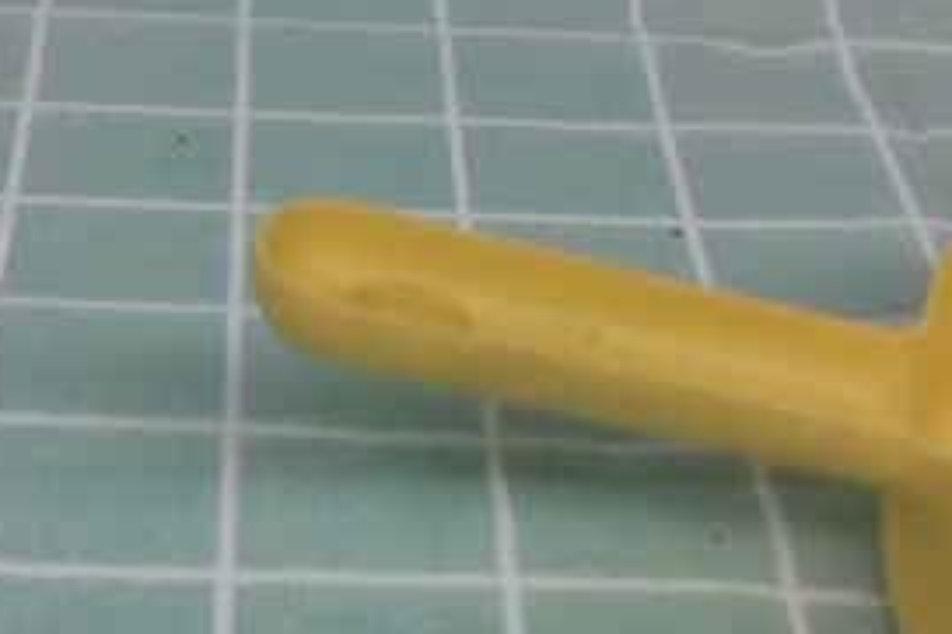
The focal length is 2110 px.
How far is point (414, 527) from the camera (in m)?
0.400
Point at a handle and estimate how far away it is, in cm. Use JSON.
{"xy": [386, 292], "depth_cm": 33.5}
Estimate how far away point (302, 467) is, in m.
0.413
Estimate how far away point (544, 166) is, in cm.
50.6
